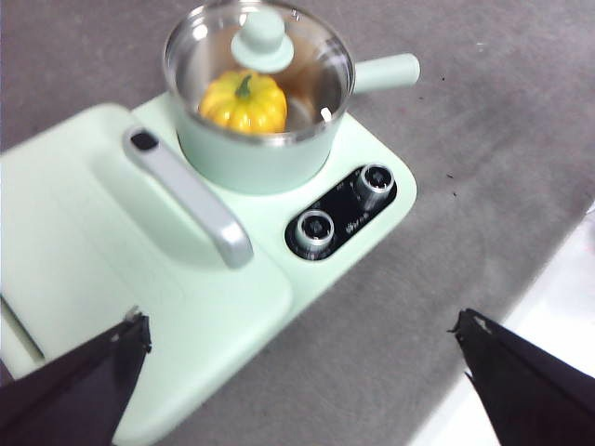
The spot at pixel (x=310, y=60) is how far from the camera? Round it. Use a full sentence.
The image puts the spot at pixel (x=310, y=60) at a depth of 38 centimetres.
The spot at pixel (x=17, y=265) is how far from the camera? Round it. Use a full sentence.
The image puts the spot at pixel (x=17, y=265) at a depth of 31 centimetres.
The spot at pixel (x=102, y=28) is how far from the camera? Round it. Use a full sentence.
The image puts the spot at pixel (x=102, y=28) at a depth of 53 centimetres.
